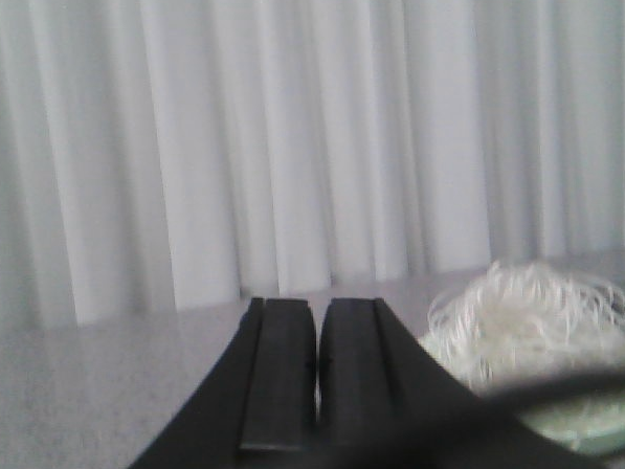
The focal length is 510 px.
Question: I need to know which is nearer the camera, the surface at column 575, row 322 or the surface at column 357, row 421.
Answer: The nearer one is the surface at column 357, row 421.

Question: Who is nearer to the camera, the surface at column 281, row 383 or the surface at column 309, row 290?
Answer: The surface at column 281, row 383, it seems.

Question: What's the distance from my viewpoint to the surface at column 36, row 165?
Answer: Depth: 714 millimetres.

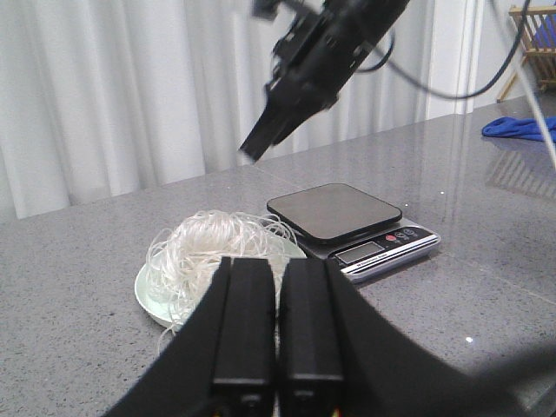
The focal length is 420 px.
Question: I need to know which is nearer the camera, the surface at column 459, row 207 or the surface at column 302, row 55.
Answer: The nearer one is the surface at column 302, row 55.

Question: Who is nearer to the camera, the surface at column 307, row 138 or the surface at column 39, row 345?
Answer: The surface at column 39, row 345, it seems.

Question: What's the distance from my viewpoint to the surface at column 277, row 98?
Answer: Depth: 388 millimetres.

